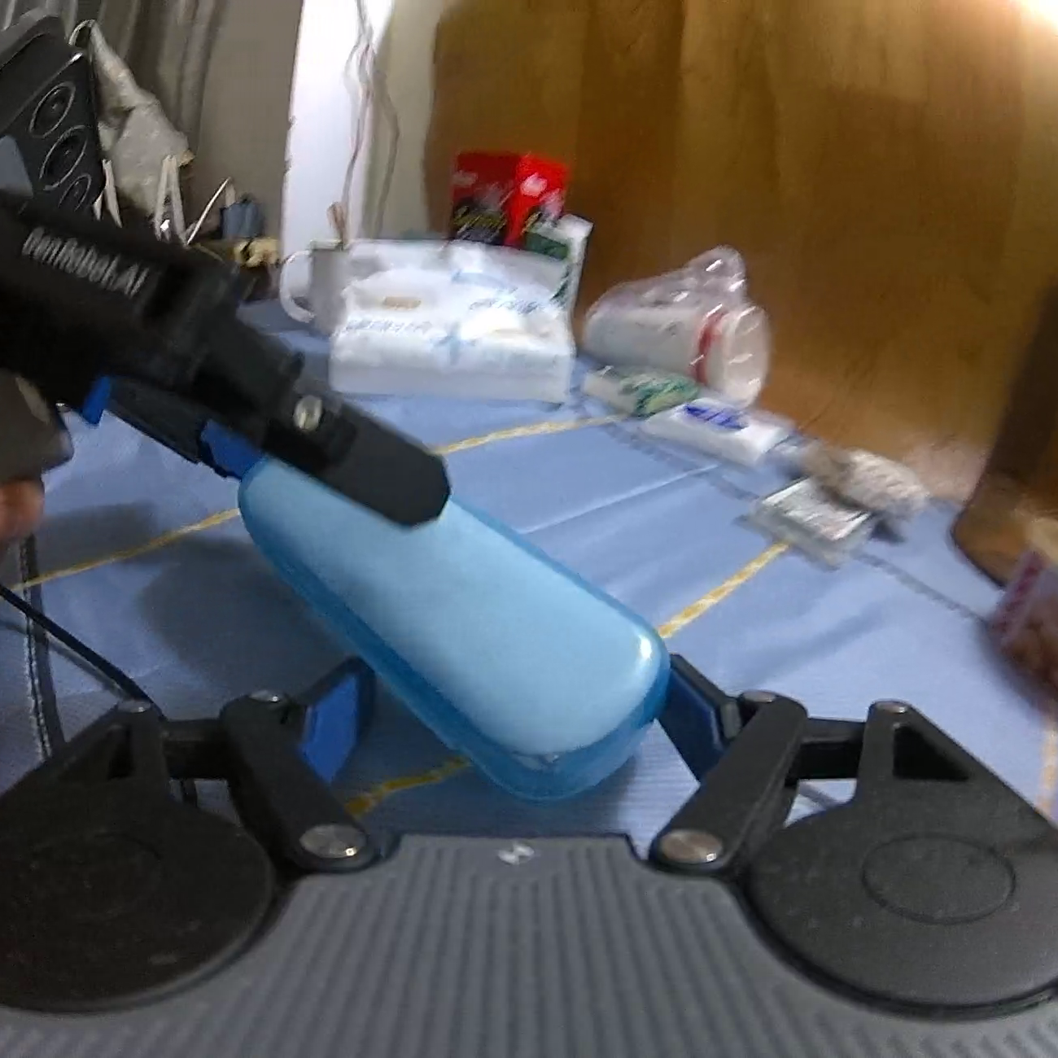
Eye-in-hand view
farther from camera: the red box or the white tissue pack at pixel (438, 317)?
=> The red box.
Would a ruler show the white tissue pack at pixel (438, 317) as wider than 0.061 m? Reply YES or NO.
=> YES.
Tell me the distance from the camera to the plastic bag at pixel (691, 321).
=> Approximately 0.451 m.
